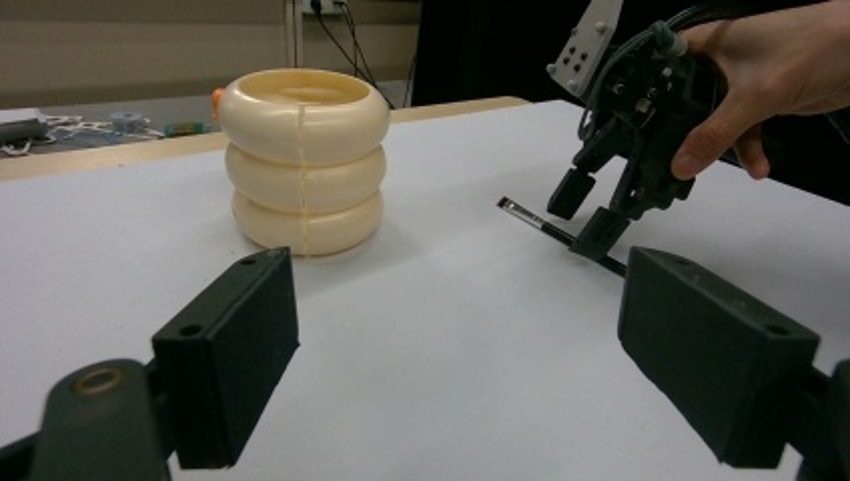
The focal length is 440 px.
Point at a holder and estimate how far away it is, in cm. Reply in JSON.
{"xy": [303, 159], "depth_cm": 24.7}
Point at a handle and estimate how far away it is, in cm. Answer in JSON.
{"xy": [526, 215], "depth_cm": 37.1}
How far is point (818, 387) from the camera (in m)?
0.064
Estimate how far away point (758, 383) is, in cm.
6.5
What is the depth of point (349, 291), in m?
0.269
